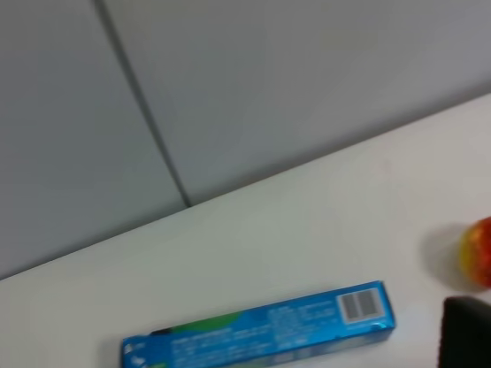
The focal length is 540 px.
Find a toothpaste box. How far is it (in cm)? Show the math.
Pixel: (257, 332)
Opposite edges: (249, 309), (262, 367)
Size in the image = √((262 - 249)² + (367 - 309)²) = 59 px
Physical size ≈ 5.4 cm
Depth = focal length · physical size / size in the image = 540 · 5.4 / 59 = 49.4 cm
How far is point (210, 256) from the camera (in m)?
0.545
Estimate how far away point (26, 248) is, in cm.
53.4
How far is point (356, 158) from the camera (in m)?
0.569
